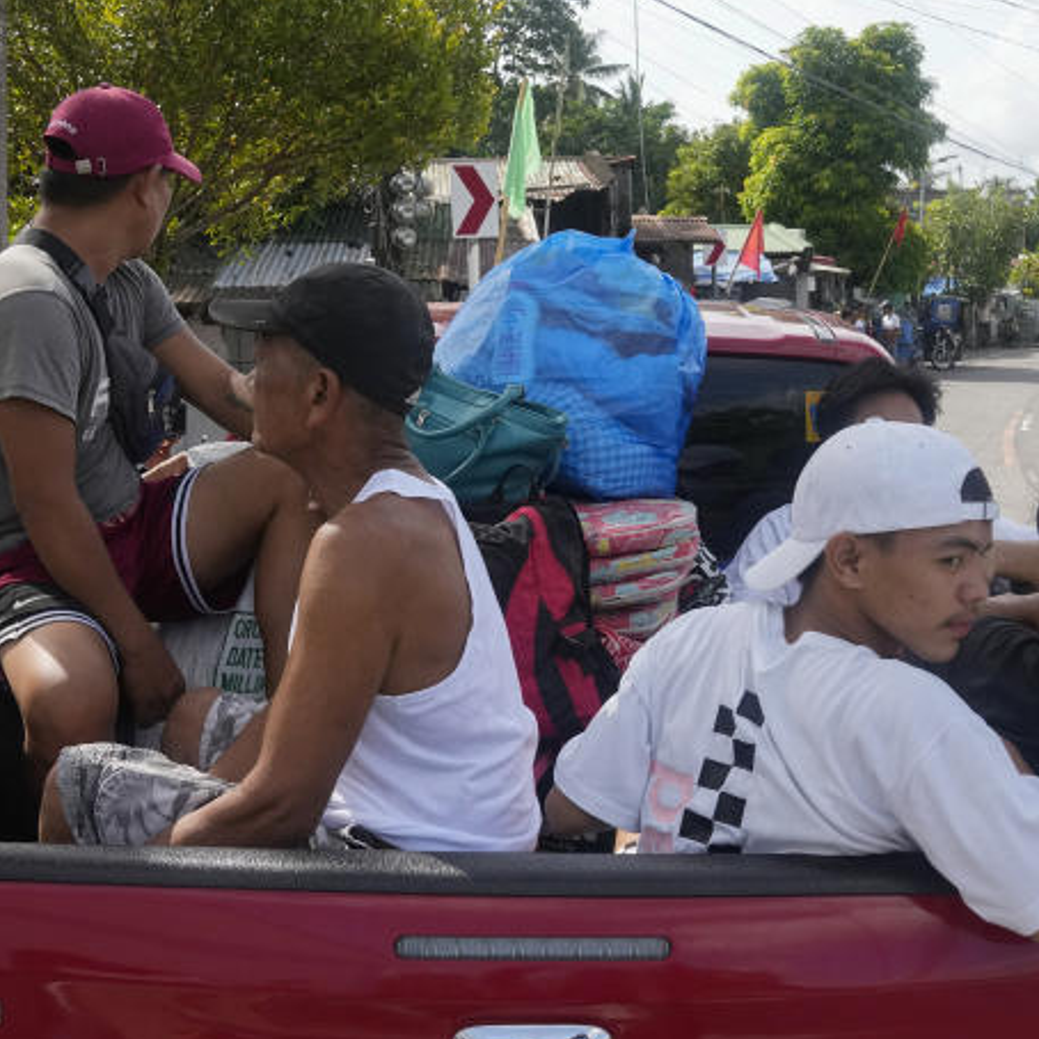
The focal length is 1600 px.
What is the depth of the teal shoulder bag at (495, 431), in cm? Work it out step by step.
Opposite edges: (406, 438), (566, 438)
Real size ≈ 32.8 cm
Apparent size = 566 - 406 = 160 px
Distance from the camera = focal length * real size / apparent size = 1600 * 32.8 / 160 = 328.0 cm
